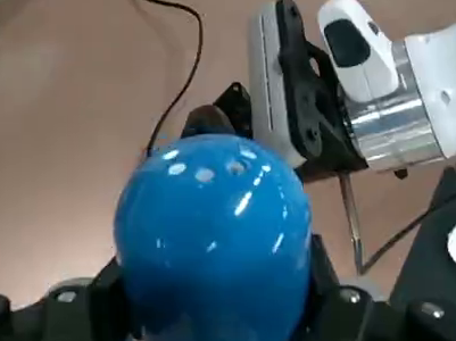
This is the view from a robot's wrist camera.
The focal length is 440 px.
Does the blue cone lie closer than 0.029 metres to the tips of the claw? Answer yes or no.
No
